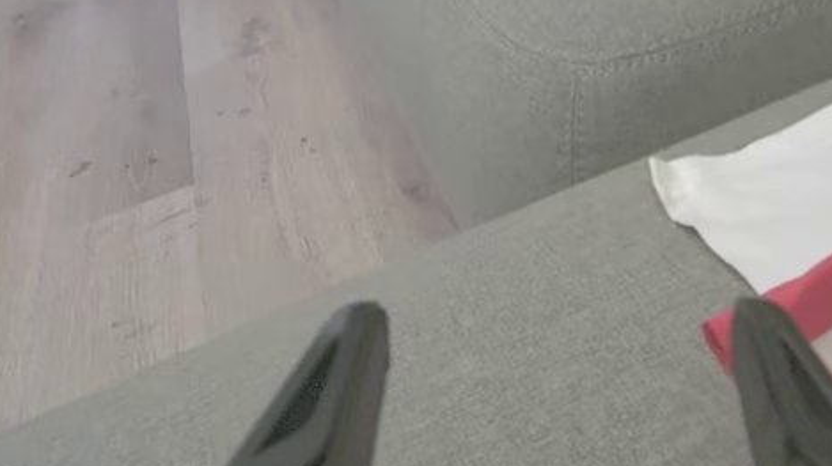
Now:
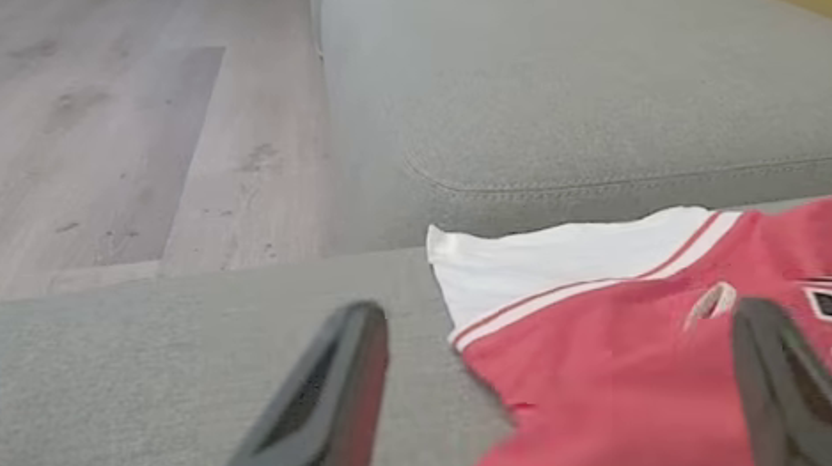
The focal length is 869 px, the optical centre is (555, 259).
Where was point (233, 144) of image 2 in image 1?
[220, 27]
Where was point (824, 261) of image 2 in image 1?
out of view
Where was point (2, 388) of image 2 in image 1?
out of view
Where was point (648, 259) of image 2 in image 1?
out of view
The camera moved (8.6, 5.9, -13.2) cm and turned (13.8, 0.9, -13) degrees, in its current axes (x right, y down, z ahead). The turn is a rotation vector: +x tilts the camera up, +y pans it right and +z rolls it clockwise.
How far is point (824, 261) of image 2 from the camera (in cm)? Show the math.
Match in image 1: out of view, so can't triangulate
Estimated depth ≈ 33.8 cm
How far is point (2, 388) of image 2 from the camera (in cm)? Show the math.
Match in image 1: out of view, so can't triangulate
Estimated depth ≈ 30.2 cm
